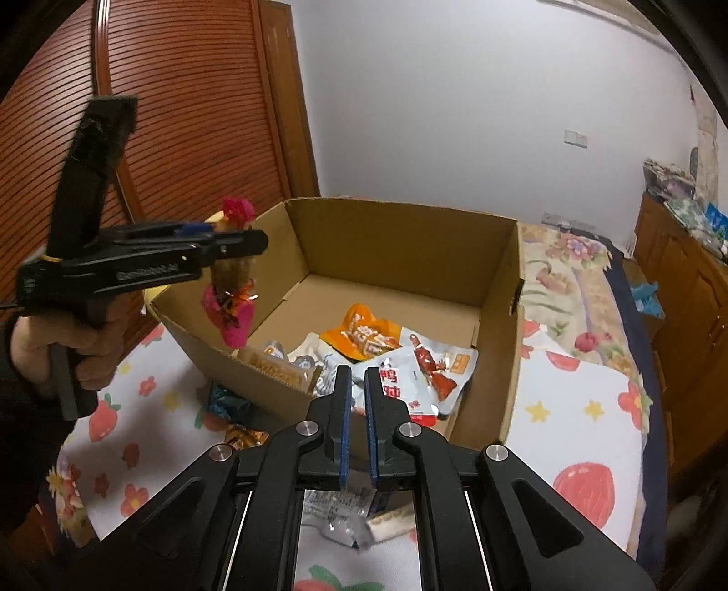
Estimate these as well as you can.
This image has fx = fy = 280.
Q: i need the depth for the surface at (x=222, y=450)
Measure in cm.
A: 6.4 centimeters
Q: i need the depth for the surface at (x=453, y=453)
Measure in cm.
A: 6.8 centimeters
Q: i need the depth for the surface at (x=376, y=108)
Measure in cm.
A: 161.7 centimeters
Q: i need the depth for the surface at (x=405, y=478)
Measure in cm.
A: 6.4 centimeters
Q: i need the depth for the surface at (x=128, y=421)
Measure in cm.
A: 24.9 centimeters
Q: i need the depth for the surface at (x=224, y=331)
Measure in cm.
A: 19.4 centimeters
